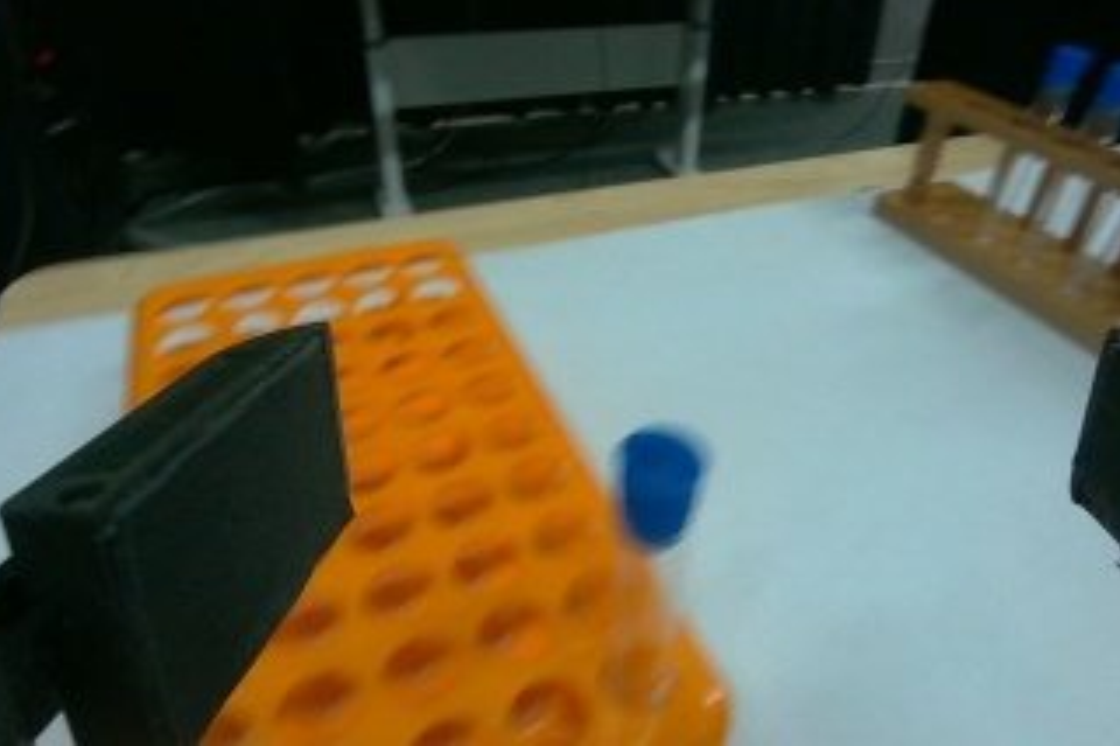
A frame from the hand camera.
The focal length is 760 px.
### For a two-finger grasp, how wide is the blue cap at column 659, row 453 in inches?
My estimate is 0.5 inches.

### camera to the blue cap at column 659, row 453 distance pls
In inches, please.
Roughly 5.5 inches.

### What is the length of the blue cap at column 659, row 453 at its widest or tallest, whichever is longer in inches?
0.9 inches end to end.

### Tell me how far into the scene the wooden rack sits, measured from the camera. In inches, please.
Looks like 16.8 inches.

